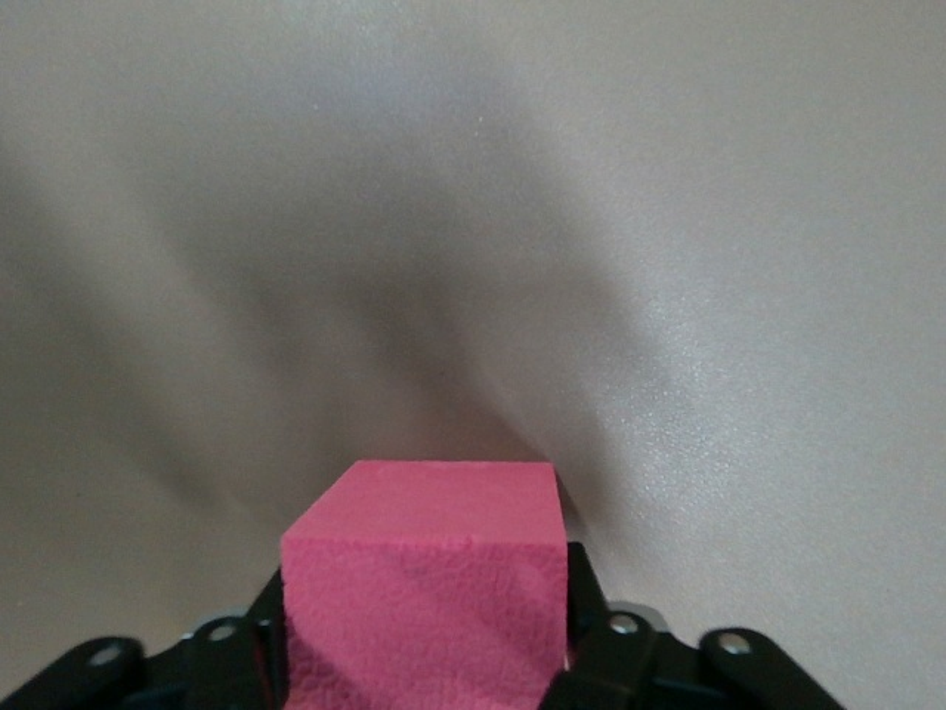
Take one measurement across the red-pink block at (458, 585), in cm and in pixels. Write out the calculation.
Physical size ≈ 5.7 cm
Opposite edges: (284, 585), (565, 585)
Apparent size = 565 − 284 = 281 px
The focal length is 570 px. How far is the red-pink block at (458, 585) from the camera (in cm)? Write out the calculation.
Distance = focal length × physical size ÷ apparent size = 570 × 5.7 ÷ 281 = 11.6 cm
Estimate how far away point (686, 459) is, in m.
0.164
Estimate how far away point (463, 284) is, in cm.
16.6
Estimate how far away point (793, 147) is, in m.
0.154
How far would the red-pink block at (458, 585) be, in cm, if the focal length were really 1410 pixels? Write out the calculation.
Distance = focal length × physical size ÷ apparent size = 1410 × 5.7 ÷ 281 = 28.6 cm
